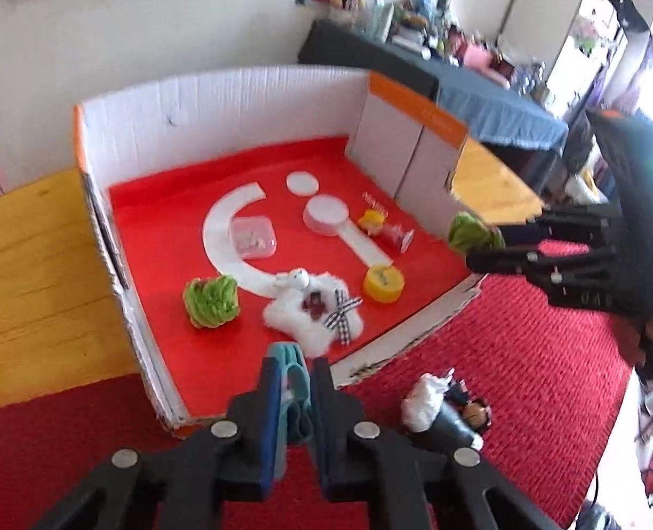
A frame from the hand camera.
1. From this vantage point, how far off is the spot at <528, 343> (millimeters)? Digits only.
262
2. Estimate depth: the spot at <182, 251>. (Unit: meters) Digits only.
0.232
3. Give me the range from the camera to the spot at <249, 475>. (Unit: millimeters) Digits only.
62
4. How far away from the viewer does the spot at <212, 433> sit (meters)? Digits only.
0.071
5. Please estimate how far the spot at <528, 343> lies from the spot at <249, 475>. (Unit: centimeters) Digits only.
29.2
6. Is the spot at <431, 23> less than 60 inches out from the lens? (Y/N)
Y.
